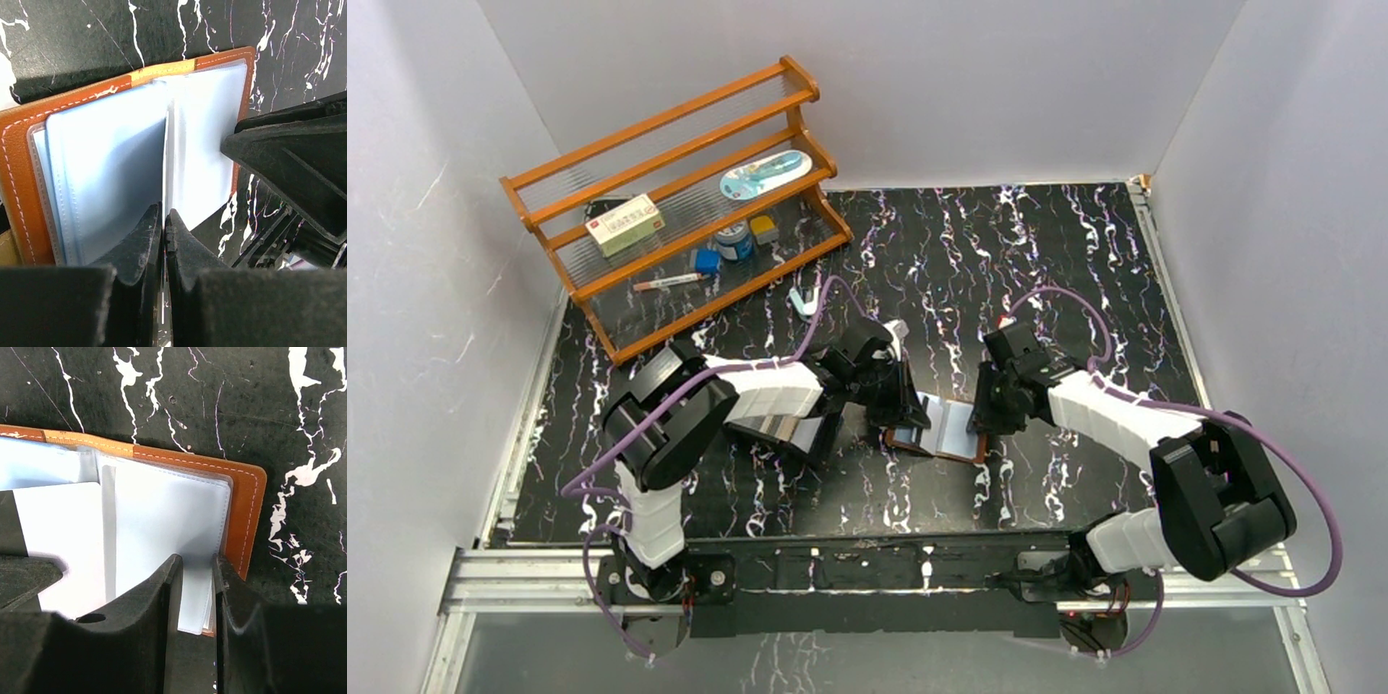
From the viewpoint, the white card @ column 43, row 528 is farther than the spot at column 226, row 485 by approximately 2 cm.
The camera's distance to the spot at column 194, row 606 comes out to 17 cm.
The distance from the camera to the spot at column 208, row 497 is 13 cm.
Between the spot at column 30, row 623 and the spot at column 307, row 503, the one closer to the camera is the spot at column 30, row 623.
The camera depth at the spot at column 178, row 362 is 12 cm.
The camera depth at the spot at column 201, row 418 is 12 cm.
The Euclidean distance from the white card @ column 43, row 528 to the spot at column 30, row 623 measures 12 cm.
